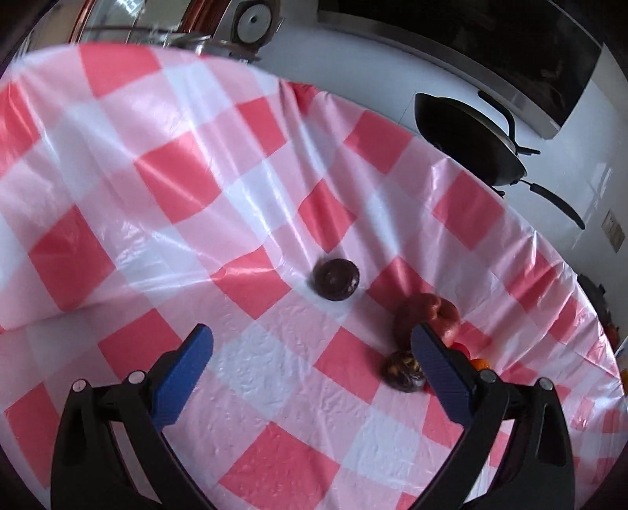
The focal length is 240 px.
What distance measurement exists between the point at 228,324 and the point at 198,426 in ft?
0.27

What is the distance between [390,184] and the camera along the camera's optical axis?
0.717 ft

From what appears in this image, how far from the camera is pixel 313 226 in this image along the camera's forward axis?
9.40 inches

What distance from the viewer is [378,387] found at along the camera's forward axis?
0.17 m

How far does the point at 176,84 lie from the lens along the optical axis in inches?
4.73

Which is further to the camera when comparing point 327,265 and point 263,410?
point 327,265

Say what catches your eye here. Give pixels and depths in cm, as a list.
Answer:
- table [274, 400]: 13.7 cm
- red apple [420, 314]: 19.9 cm
- dark round fruit [335, 279]: 22.5 cm

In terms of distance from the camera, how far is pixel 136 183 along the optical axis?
0.12 metres

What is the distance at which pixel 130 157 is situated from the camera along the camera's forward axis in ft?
0.36

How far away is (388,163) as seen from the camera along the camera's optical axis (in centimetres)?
21.3

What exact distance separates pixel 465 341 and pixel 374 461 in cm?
18.1

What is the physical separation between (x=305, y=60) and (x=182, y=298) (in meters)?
0.94

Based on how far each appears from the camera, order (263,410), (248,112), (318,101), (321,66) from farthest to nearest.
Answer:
(321,66) → (318,101) → (248,112) → (263,410)

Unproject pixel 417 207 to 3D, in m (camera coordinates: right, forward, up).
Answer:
(0.099, 0.213, 0.049)

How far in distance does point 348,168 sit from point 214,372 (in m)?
0.21

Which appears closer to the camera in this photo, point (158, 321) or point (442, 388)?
point (442, 388)

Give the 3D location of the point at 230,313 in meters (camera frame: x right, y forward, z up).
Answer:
(-0.064, 0.176, -0.042)

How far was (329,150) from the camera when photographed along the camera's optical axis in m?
0.23
